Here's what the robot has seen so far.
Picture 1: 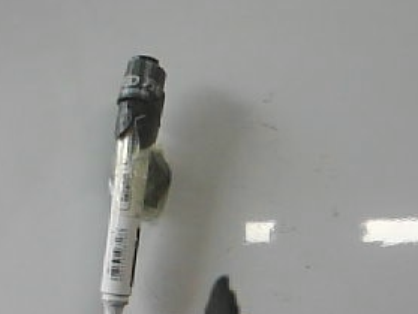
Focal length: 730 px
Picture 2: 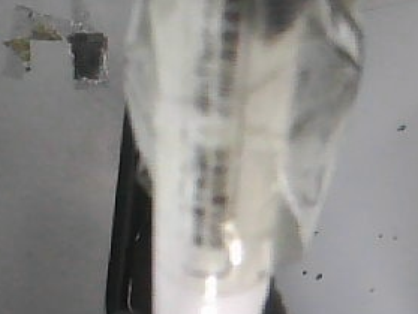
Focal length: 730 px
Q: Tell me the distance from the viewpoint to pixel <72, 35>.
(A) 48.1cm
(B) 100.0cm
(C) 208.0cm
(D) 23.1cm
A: (B) 100.0cm
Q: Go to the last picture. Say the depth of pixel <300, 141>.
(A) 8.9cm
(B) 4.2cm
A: (A) 8.9cm
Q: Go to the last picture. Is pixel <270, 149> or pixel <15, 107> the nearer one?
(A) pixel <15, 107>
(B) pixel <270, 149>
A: (B) pixel <270, 149>
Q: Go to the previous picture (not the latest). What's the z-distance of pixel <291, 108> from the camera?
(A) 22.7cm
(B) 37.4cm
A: (B) 37.4cm
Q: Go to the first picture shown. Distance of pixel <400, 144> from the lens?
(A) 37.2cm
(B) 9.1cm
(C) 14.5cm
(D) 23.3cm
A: (A) 37.2cm
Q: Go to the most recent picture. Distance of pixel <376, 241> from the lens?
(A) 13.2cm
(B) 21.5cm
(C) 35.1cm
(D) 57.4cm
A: (D) 57.4cm
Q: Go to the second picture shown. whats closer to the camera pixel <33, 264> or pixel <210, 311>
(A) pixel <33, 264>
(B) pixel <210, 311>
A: (B) pixel <210, 311>
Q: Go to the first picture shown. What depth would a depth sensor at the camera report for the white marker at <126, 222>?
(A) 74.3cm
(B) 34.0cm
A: (B) 34.0cm
